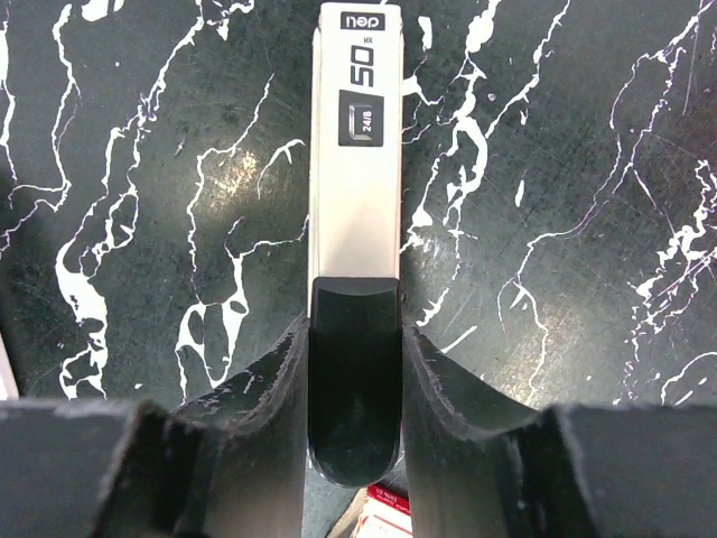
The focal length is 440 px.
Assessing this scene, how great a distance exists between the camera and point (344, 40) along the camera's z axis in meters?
0.130

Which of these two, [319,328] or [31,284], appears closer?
[319,328]

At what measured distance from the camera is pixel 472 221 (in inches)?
6.83

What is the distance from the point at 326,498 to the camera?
199 millimetres

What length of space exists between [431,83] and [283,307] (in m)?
0.104

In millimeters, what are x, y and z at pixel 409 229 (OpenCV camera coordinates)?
(18, -18, 174)

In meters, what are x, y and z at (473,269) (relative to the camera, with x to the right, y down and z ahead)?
(0.045, -0.002, 0.177)

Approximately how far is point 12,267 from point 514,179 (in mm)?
204

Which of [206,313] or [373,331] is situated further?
[206,313]

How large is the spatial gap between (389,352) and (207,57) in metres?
0.125

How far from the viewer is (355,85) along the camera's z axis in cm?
13.2

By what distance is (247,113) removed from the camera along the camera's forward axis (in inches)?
6.46

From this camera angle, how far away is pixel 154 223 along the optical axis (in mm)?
173

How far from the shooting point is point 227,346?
18.3 cm

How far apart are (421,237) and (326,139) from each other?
6.0 centimetres

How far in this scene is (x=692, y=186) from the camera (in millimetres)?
171

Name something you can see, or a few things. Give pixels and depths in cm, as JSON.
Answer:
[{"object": "stapler", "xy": [356, 146], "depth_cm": 13.5}]

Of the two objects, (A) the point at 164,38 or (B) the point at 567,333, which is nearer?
(A) the point at 164,38
